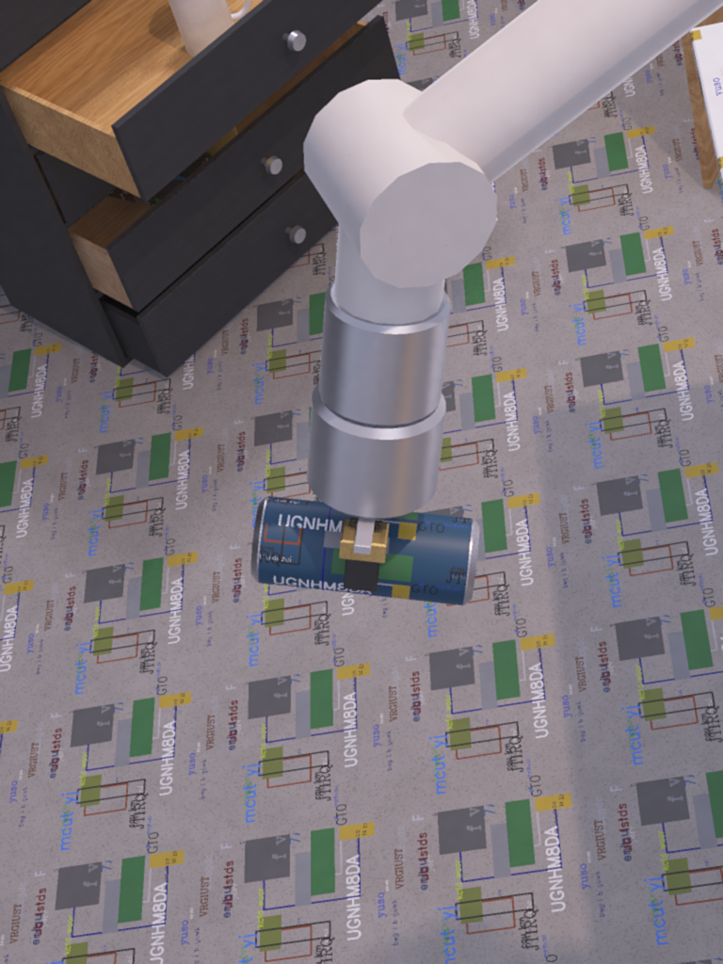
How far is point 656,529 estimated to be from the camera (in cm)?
265.6

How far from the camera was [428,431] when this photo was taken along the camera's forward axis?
1.141m

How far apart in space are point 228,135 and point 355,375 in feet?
6.812

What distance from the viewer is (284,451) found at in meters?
2.913

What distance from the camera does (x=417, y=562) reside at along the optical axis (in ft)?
3.926

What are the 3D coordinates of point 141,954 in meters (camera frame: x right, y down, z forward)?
(-0.263, 0.565, 2.415)

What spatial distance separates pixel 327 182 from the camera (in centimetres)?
106.8

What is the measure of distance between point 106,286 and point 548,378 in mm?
665

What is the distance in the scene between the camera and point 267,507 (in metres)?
1.208

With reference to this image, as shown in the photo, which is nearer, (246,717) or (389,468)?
(389,468)

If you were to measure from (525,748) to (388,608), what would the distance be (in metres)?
0.303

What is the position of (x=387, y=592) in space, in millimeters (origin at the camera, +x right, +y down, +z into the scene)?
(16, 66, 1211)

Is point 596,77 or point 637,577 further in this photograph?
point 637,577

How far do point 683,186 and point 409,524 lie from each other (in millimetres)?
1994

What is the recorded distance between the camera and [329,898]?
2.404 m

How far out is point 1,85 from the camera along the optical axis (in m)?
2.743

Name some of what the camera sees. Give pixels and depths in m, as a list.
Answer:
- can [408,568]: 1.198 m

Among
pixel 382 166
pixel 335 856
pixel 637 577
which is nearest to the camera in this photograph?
pixel 382 166
